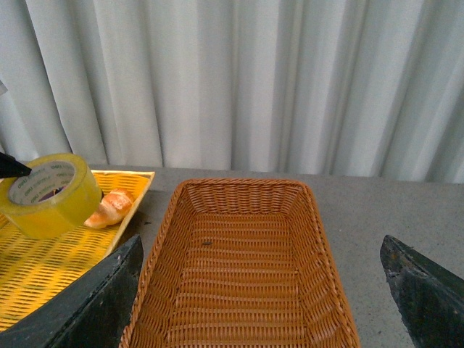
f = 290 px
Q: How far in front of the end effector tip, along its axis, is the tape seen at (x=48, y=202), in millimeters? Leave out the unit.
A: 180
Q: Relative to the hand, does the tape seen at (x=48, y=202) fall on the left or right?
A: left
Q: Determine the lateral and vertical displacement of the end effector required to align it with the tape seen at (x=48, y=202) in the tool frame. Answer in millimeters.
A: left: 209, then down: 111
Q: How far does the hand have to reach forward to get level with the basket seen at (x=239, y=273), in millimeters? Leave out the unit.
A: 221
